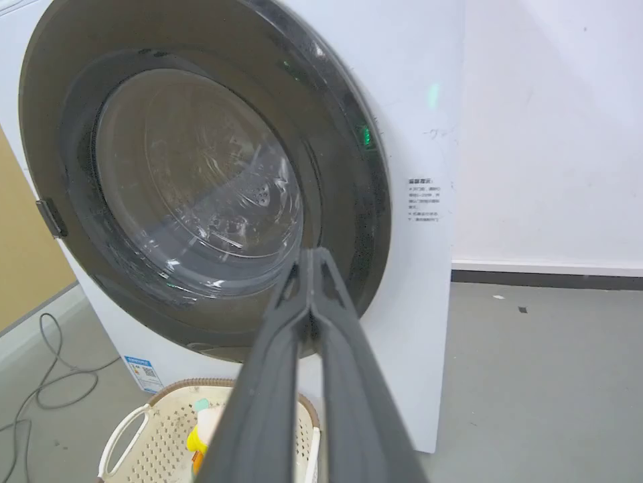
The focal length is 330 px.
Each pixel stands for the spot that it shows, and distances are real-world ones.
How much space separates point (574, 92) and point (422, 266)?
597 mm

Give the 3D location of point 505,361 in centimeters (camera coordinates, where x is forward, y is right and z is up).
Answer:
(70.7, 38.9, -25.4)

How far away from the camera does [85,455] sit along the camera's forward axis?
2.024 ft

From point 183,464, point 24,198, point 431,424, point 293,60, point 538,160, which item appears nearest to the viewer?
point 293,60

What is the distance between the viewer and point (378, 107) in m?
0.30

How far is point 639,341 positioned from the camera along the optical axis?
70.3 cm

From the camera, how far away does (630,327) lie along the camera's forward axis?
2.424ft

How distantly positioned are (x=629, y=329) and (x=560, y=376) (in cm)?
23.7

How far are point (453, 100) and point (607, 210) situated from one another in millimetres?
719

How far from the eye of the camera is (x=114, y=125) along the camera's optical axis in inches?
15.69

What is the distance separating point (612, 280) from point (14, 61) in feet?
4.07

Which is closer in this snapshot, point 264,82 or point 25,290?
point 264,82

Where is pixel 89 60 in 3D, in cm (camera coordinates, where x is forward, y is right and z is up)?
(32.1, -24.1, 18.8)

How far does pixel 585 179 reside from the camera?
2.419 ft

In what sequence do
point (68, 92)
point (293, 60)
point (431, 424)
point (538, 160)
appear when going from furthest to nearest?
point (538, 160)
point (431, 424)
point (68, 92)
point (293, 60)

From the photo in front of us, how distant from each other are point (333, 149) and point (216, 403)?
0.50m

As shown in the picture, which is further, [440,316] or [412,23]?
[440,316]

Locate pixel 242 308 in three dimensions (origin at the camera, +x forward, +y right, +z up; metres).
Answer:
(0.459, -0.111, -0.094)

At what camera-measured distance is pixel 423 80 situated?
280 millimetres

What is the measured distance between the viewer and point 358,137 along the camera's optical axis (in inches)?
10.75

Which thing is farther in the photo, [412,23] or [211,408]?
[211,408]

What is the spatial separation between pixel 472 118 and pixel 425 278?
528mm

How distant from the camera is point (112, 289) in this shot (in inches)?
19.13
